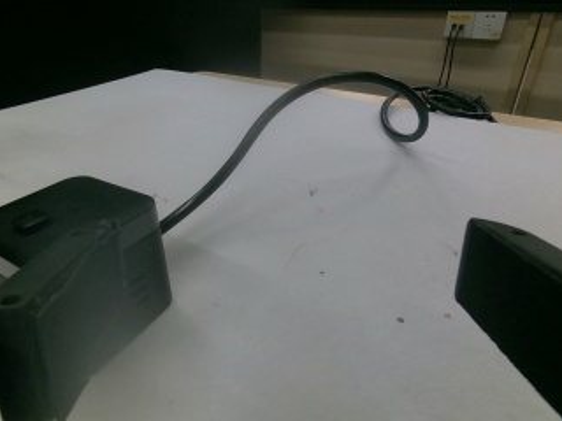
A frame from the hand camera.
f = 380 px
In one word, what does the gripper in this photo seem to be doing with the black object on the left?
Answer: Grasping
Say the depth of the spot at pixel (327, 283). Answer in m. Return JSON.
Answer: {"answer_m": 0.199}
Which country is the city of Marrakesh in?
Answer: Morocco
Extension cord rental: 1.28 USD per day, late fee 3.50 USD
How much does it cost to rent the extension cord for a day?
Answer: 1.28 USD per day
What is the Euclidean distance between the spot near (60, 218) and the spot at pixel (185, 35), in m? Return JSON.
Answer: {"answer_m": 1.010}
Find the depth of the spot near (60, 218). Answer in m. Return JSON.
Answer: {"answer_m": 0.147}
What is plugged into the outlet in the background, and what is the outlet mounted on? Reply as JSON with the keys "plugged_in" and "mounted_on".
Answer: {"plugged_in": "dark cords", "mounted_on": "beige wall"}
How far does the camera sit from the spot at pixel (413, 397), in m? Return JSON.
Answer: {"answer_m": 0.146}
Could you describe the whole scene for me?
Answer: A pale tabletop with a few small dark marks fills most of the view, with black gripper fingers reaching in from the left and right edges. A black, boxy object sits on the left, and a thick dark cord arches up from beside it and curls into a loop towards the back. Behind the table are a beige wall with a power outlet and a very dark area at the upper left.
